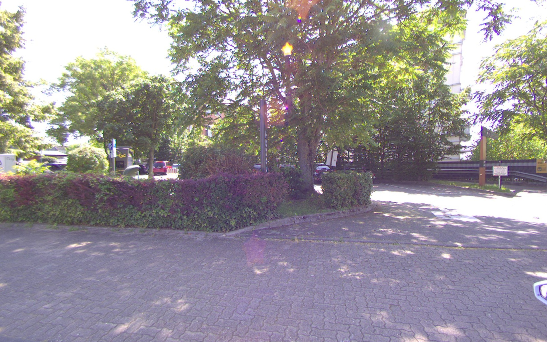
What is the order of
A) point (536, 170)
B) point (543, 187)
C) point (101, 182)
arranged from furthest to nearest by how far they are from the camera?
point (536, 170), point (543, 187), point (101, 182)

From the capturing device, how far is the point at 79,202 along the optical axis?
6072mm

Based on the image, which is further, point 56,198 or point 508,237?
point 56,198

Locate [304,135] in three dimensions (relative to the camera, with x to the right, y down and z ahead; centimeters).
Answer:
(101, -124, 974)

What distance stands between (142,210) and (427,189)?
1359 centimetres

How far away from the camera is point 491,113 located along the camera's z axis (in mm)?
19336

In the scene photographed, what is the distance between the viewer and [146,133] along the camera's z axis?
21902mm

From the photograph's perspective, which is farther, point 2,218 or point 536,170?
point 536,170

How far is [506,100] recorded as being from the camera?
18578 mm

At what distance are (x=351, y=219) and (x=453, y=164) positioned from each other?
19776 mm

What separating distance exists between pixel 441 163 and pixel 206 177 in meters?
22.5

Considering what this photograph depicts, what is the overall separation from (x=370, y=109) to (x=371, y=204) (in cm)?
313

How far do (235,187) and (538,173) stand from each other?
66.2 ft

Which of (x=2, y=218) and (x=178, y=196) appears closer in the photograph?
(x=178, y=196)

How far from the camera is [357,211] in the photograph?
25.7 feet

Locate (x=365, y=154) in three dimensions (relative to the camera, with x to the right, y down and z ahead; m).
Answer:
(7.21, -1.43, 22.48)

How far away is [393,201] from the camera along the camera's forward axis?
10.4 meters

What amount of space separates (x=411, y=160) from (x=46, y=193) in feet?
65.8

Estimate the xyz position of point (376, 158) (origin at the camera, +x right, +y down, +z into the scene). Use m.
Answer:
(9.29, -1.25, 25.85)

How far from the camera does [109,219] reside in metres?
6.00

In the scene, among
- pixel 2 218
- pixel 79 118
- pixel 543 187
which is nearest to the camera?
pixel 2 218

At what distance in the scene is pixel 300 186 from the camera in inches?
410

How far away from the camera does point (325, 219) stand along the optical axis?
652cm
